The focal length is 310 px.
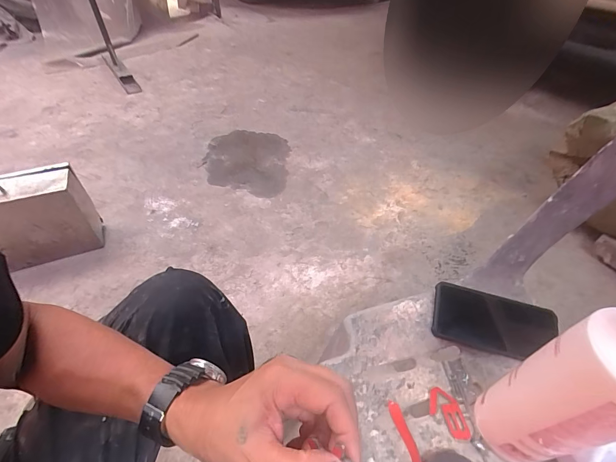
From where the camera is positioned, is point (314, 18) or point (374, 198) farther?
point (314, 18)

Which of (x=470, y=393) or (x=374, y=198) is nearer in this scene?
(x=470, y=393)

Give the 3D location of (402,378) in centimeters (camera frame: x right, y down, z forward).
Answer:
(12.1, 18.9, 40.0)

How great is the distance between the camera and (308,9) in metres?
2.385

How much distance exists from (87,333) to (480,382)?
0.468 m

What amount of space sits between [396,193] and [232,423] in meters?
1.140

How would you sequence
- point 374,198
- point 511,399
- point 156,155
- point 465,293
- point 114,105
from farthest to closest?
point 114,105
point 156,155
point 374,198
point 465,293
point 511,399

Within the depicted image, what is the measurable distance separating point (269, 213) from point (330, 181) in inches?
12.33

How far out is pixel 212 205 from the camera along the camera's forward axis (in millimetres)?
1147

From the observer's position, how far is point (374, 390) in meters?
0.382

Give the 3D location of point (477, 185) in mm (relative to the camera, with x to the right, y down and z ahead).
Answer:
(690, -185, 1274)

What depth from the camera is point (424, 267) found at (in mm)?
1000

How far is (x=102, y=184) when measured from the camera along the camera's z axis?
1190 mm

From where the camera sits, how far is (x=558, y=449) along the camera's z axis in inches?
11.43

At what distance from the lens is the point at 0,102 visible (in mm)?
1505

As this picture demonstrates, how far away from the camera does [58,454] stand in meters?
0.311

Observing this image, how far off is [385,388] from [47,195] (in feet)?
3.017

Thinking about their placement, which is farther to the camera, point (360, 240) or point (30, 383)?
point (360, 240)

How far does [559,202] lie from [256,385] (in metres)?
0.416

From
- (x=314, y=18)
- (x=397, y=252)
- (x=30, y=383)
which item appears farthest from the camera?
(x=314, y=18)

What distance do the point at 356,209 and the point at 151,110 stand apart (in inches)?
44.29

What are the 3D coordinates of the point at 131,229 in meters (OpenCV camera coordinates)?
(-0.590, -0.007, 1.043)

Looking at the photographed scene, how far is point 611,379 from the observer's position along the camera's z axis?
0.726 feet
